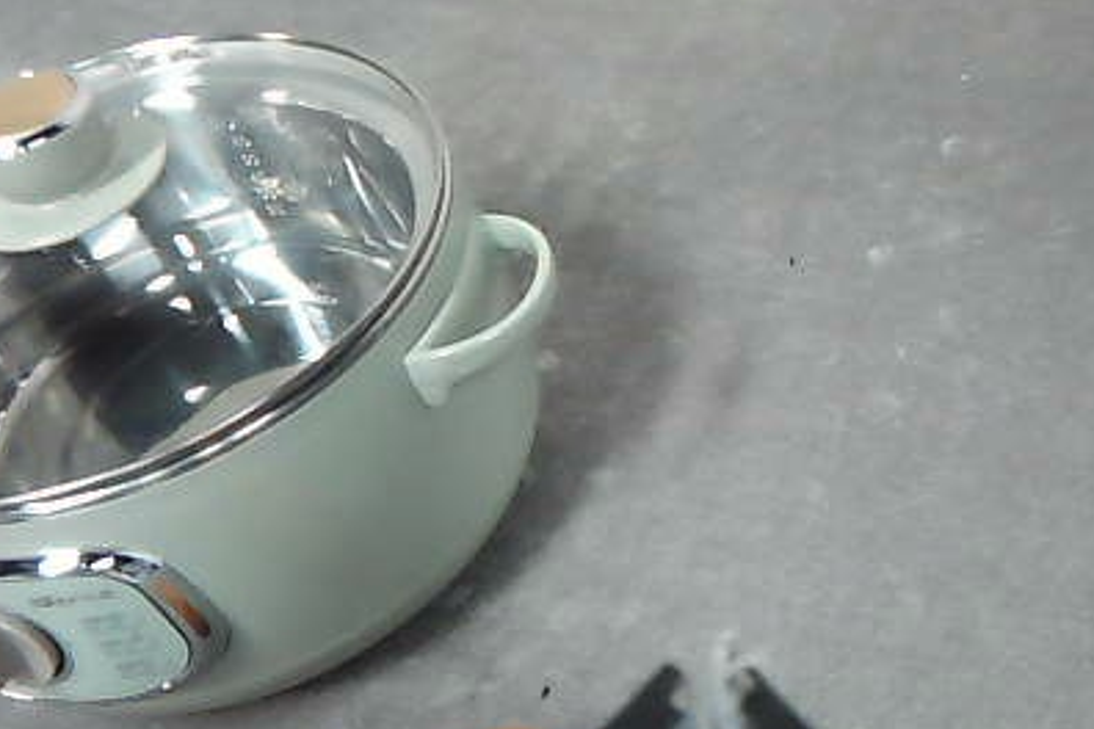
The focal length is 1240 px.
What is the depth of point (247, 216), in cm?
51.1
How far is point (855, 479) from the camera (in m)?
0.496
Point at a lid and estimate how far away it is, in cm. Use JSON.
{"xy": [147, 238], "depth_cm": 50.5}
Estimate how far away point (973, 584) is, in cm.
45.7
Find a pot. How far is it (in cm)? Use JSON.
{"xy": [178, 341], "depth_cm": 52.9}
